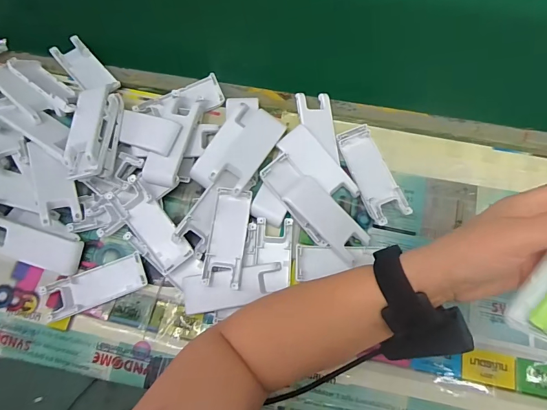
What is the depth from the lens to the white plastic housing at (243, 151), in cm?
40.5
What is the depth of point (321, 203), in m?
0.386
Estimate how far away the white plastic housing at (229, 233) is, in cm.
38.9
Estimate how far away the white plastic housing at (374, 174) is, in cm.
41.7
